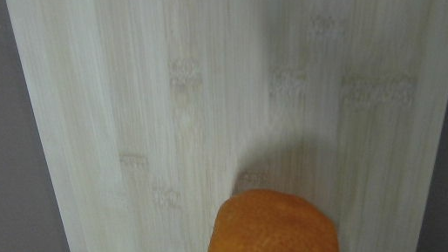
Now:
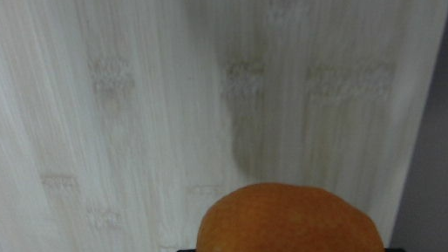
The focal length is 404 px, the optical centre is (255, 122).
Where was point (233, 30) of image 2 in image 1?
[283, 42]
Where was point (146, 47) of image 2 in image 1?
[214, 53]
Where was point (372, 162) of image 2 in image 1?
[397, 163]
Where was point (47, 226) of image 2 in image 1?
[119, 200]
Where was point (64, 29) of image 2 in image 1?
[153, 36]
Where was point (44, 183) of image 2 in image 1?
[122, 162]
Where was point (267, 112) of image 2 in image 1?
[307, 112]
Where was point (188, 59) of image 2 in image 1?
[246, 64]
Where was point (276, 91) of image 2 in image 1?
[316, 94]
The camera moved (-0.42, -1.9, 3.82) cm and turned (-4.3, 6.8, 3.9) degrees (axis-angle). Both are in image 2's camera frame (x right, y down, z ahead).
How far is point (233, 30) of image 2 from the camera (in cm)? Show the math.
Match in image 1: (283, 42)
Lens distortion: small
Without the rotation = (283, 42) rotated by (4.3, -6.8, -3.9) degrees = (228, 10)
Shift in y = 10 - 30 = -20 px
Pixels from centre = 10 - 122 = -112 px
Depth = (focal length × move down - pixels from centre × move ahead) / shift = (404 × (-1.9) - (-112) × 3.82) / (-20) = (-767.6 - (-427.84)) / (-20) = -339.76 / (-20) = 17.0 cm
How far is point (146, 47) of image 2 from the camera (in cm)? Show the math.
Match in image 1: (214, 53)
Lens distortion: small
Without the rotation = (214, 53) rotated by (4.3, -6.8, -3.9) degrees = (158, 24)
Shift in y = 24 - 47 = -23 px
Pixels from centre = 24 - 122 = -98 px
Depth = (focal length × move down - pixels from centre × move ahead) / shift = (404 × (-1.9) - (-98) × 3.82) / (-23) = (-767.6 - (-374.36)) / (-23) = -393.24 / (-23) = 17.1 cm
